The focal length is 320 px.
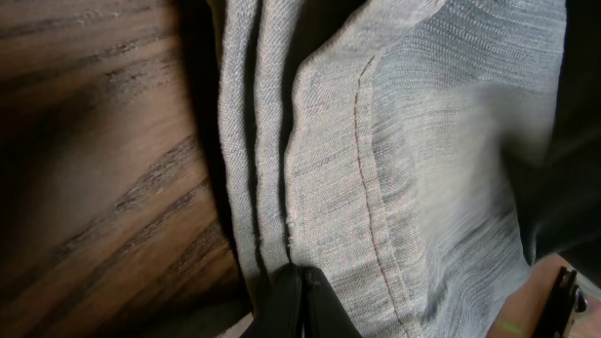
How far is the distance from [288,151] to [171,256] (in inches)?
1.54

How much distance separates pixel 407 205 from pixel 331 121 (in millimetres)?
54

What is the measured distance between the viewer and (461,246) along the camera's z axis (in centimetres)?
18.2

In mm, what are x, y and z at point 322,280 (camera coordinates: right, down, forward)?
(6, 29, 82)

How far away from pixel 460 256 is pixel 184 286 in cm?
16.2

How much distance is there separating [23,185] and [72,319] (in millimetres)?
29

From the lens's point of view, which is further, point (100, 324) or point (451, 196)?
point (451, 196)

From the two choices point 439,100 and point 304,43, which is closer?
point 304,43

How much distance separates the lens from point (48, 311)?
0.197 feet

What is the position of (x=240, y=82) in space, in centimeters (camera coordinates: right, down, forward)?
(-1.4, -2.1, 7.6)

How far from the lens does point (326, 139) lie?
9.4 centimetres

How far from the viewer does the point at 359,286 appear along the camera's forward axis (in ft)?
0.375

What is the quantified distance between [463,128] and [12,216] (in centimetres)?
17.0

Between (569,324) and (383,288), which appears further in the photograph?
(569,324)

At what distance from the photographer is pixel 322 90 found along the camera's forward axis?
88 millimetres

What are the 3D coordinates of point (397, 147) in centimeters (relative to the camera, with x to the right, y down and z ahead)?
(3.6, -0.8, 11.8)

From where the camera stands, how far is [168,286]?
75 millimetres

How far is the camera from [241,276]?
8.9 centimetres

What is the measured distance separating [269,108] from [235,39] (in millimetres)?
18

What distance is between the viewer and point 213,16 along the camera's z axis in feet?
0.228

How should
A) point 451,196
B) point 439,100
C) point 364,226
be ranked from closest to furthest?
point 364,226 → point 439,100 → point 451,196

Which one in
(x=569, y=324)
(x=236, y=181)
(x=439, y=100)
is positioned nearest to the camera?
(x=236, y=181)

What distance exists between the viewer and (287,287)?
76 mm
